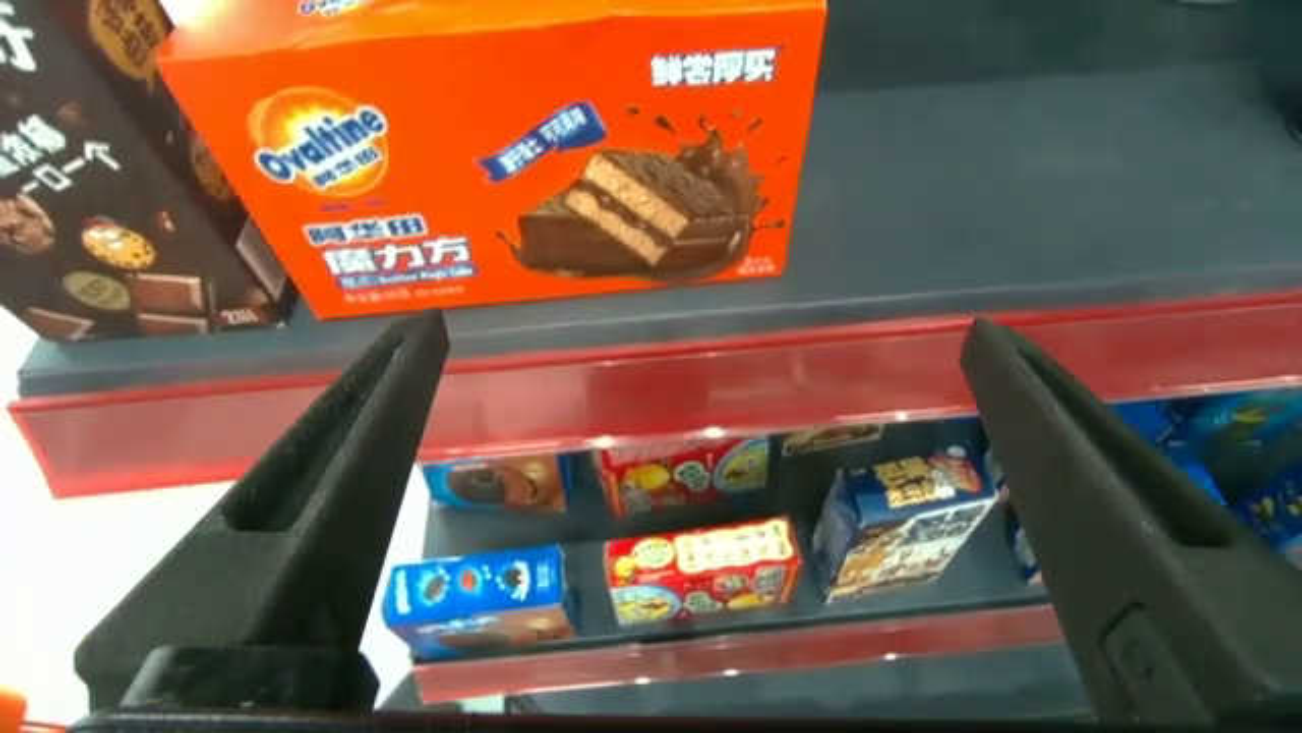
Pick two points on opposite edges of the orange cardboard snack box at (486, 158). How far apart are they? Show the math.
Physical span ≈ 17.4 cm
Opposite edges: (218, 158), (800, 158)
Apparent span = 800 - 218 = 582 px
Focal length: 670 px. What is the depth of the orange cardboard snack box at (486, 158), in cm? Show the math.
Distance = focal length × physical span / apparent span = 670 × 17.4 / 582 = 20.0 cm
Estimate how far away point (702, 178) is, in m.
0.21
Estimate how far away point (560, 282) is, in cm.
24.3
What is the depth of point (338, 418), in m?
0.10
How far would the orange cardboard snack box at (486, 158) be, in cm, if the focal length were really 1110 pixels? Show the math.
Distance = focal length × physical span / apparent span = 1110 × 17.4 / 582 = 33.2 cm
